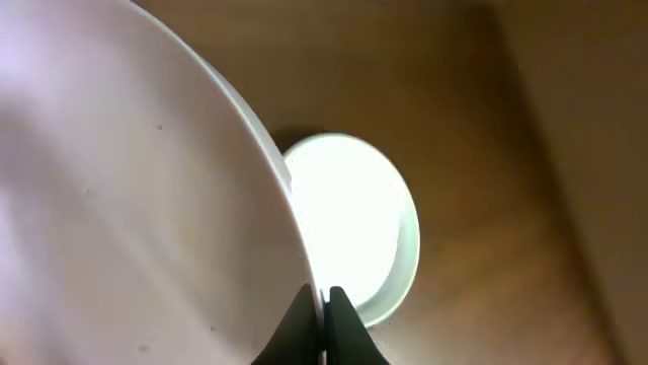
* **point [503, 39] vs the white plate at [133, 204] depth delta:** 56.2 centimeters
